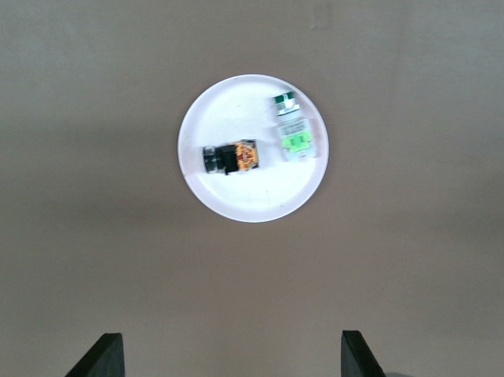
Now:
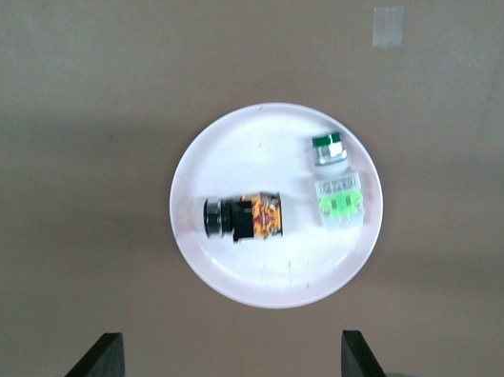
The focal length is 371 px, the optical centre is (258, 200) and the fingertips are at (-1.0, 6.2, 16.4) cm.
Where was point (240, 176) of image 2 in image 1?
[227, 129]
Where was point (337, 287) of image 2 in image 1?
[301, 204]
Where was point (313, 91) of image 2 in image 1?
[273, 64]
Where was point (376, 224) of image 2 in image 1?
[325, 156]
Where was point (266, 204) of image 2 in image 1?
[245, 146]
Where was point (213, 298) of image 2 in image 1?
[214, 220]
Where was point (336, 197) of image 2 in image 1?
[293, 137]
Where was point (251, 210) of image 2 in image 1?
[235, 150]
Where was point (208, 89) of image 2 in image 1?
[198, 68]
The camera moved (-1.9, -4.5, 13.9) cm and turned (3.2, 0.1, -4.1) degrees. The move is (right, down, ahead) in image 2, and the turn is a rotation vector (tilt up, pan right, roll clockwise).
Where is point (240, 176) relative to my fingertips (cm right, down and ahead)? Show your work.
In image 1: (227, 129)
Lens distortion: small
Without the rotation = (227, 129) rotated by (-3.2, -0.1, 4.1) degrees = (231, 148)
Shift in y = 148 - 176 = -28 px
Pixels from centre = 148 - 200 = -52 px
Depth = (focal length · move down - pixels from centre · move ahead) / shift = (371 · (-4.5) - (-52) · 13.9) / (-28) = (-1669.5 - (-722.8)) / (-28) = -946.7 / (-28) = 33.8 cm
Right of the camera = (x - centre x) · depth / focal length = (240 - 258) · 33.8 / 371 = -1.6 cm
Down from the camera = (y - centre y) · depth / focal length = (176 - 200) · 33.8 / 371 = -2.2 cm
Offset = (right, down, depth) - fingertips = (-1.6, -2.2, 33.8) - (-1.0, 6.2, 16.4) = (-0.6, -8.4, 17.4) cm
Would the fingertips close on that exact spot? no
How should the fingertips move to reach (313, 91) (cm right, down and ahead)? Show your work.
In image 1: (273, 64)
Lens distortion: small
Without the rotation = (273, 64) rotated by (-3.2, -0.1, 4.1) degrees = (281, 88)
Shift in x = 281 - 313 = -32 px
Pixels from centre = 281 - 258 = 23 px
Depth = (focal length · move right - pixels from centre · move ahead) / shift = (371 · (-1.9) - 23 · 13.9) / (-32) = (-704.9 - 319.7) / (-32) = -1024.6 / (-32) = 32.0 cm
Right of the camera = (x - centre x) · depth / focal length = (313 - 258) · 32.0 / 371 = 4.7 cm
Down from the camera = (y - centre y) · depth / focal length = (91 - 200) · 32.0 / 371 = -9.4 cm
Offset = (right, down, depth) - fingertips = (4.7, -9.4, 32.0) - (-1.0, 6.2, 16.4) = (5.7, -15.6, 15.6) cm
Would the fingertips close on that exact spot? no
